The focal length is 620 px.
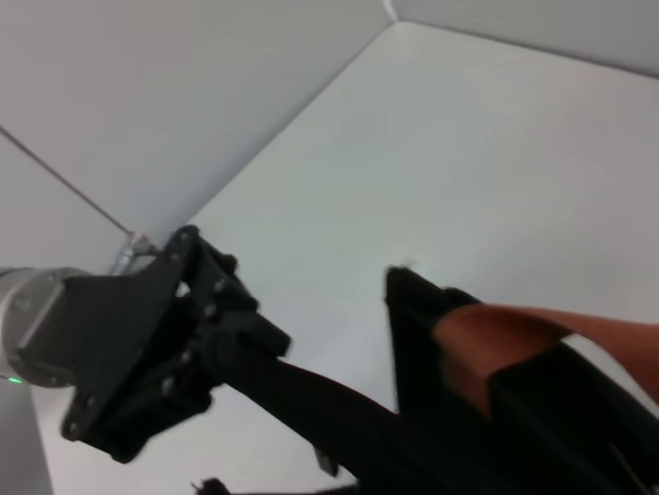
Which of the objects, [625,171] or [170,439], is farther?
[170,439]

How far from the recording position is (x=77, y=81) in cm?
61.3

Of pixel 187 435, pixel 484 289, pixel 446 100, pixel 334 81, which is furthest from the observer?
pixel 334 81

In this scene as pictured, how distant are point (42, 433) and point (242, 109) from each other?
40.6 centimetres

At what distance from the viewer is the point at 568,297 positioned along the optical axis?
42.6cm

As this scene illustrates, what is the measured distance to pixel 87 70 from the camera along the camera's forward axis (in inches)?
24.10

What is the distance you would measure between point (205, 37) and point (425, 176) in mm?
282

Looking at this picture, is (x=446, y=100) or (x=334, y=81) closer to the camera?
(x=446, y=100)

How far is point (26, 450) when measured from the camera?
77.2 cm

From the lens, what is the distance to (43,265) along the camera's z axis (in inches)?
26.63

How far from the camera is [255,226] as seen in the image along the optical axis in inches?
26.27

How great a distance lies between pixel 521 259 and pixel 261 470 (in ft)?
0.83

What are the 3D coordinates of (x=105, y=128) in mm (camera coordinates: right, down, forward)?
(-238, -124, 647)

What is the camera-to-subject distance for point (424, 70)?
67.6cm

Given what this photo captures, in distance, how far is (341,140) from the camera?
0.68m

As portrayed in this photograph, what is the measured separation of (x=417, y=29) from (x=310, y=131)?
17.4 centimetres

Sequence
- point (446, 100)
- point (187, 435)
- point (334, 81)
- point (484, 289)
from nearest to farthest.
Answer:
1. point (484, 289)
2. point (187, 435)
3. point (446, 100)
4. point (334, 81)

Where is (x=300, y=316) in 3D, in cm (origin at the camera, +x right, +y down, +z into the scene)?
(-3.2, 5.9, 55.0)

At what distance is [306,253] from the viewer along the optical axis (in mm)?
595

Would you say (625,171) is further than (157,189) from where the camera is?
No

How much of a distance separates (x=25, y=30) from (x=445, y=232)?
41.8cm

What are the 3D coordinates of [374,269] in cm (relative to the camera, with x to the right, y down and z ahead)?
(3.2, 1.8, 53.4)

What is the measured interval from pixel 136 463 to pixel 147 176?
12.02 inches
